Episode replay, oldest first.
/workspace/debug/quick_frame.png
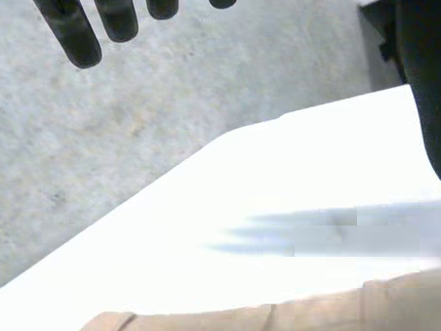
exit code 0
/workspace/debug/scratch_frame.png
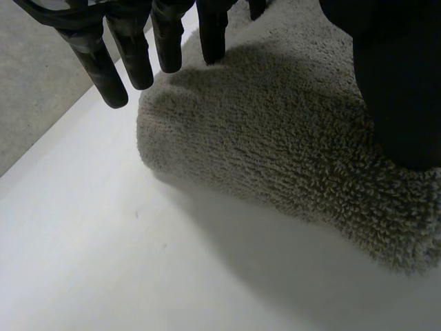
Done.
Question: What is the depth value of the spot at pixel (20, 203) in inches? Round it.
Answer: 14 inches.

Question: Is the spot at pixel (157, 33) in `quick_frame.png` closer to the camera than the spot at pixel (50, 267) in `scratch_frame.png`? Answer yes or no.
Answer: No.

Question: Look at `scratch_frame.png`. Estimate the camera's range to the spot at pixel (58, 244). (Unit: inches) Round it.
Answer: 10 inches.

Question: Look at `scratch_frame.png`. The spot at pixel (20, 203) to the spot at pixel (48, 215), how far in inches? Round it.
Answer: 4 inches.

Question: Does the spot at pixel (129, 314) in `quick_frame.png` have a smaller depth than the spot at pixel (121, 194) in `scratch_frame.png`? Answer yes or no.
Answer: No.

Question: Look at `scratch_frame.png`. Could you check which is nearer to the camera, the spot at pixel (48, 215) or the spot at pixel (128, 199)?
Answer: The spot at pixel (128, 199).

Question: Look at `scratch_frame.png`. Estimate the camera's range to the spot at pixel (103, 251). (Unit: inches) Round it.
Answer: 8 inches.

